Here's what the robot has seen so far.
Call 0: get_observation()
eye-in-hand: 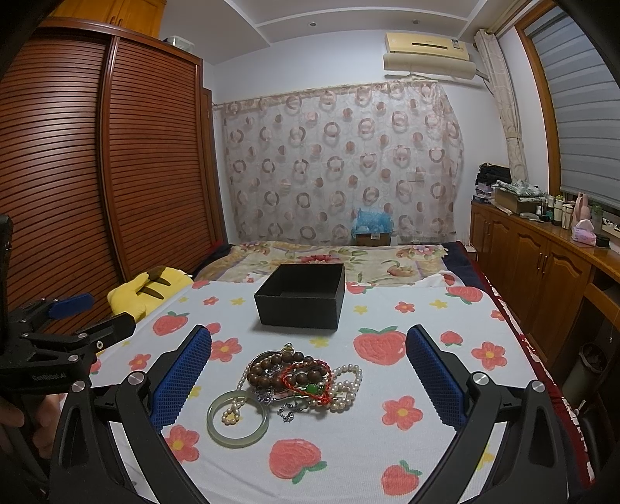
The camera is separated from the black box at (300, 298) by 34.4 cm.
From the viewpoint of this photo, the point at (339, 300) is 35.9 cm away.
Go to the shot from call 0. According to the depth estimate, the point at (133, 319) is 14.0 cm from the camera.
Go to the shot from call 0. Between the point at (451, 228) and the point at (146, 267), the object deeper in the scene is the point at (451, 228).
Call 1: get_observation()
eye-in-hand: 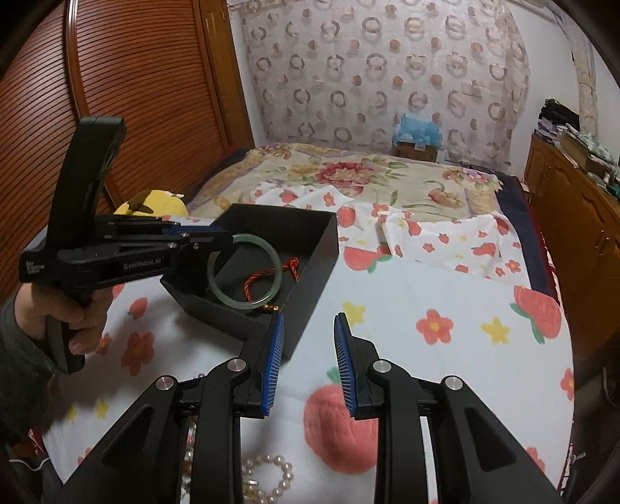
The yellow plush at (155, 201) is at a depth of 61.9 cm.
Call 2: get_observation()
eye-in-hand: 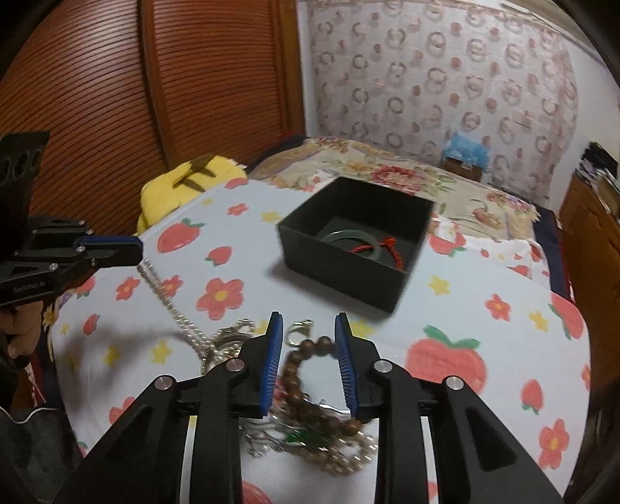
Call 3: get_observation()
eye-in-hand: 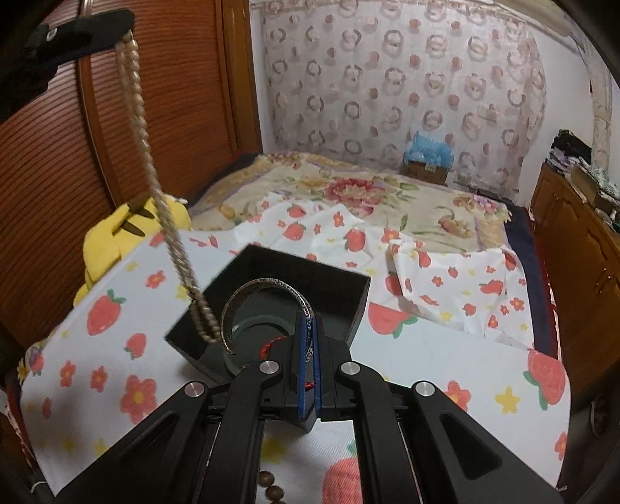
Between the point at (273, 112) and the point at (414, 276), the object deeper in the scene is the point at (273, 112).
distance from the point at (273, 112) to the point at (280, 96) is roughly 18.5 cm
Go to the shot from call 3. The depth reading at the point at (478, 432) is 4.0 cm.
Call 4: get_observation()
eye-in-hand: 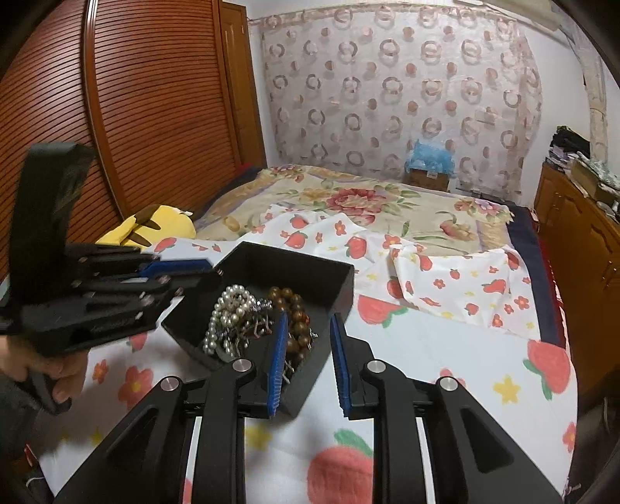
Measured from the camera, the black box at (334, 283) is 22.0 cm away.
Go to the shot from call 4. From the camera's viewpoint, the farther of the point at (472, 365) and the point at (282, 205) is the point at (282, 205).
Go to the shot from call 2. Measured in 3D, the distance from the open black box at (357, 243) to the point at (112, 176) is 87.0 cm.
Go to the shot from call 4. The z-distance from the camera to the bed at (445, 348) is 18.5 cm.
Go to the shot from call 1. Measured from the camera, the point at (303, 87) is 160.8 cm away.
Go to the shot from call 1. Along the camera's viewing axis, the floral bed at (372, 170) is 103.2 cm out.
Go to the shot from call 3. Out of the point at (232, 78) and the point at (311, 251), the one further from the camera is the point at (232, 78).
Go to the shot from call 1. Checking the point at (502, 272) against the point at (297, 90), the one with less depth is the point at (502, 272).
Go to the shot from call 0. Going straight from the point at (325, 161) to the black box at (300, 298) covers 197.5 cm.
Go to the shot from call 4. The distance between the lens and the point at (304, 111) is 177.1 cm.
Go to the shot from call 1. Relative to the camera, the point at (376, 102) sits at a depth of 151.6 cm.
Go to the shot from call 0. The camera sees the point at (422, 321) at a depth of 33.9 cm.
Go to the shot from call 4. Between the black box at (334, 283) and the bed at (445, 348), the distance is 12.6 cm.
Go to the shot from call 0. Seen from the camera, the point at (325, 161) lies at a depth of 205.6 cm.
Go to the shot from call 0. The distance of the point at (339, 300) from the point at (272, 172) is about 208.5 cm.
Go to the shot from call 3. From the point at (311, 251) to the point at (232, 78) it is 101.6 cm.
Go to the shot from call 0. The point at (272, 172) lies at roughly 218.7 cm from the camera.
